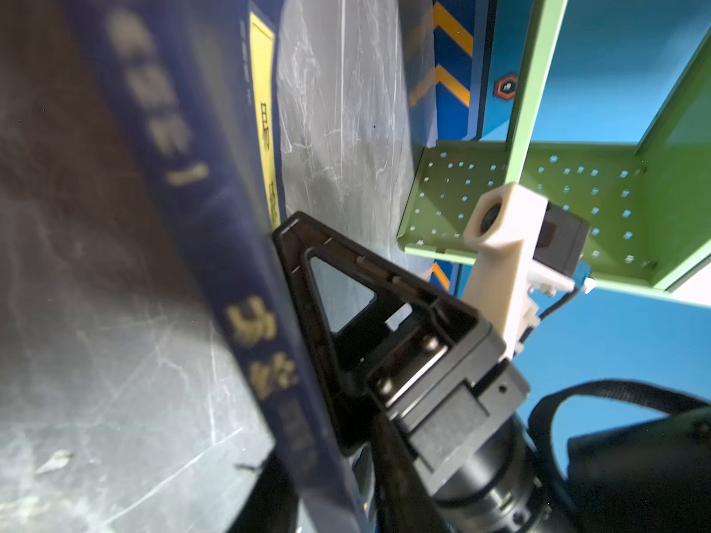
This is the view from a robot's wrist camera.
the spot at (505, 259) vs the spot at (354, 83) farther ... spot at (354, 83)
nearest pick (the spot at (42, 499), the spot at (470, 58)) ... spot at (42, 499)
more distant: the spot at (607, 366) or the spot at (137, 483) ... spot at (607, 366)
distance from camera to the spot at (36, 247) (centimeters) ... 7.4
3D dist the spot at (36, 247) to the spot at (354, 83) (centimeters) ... 21.4
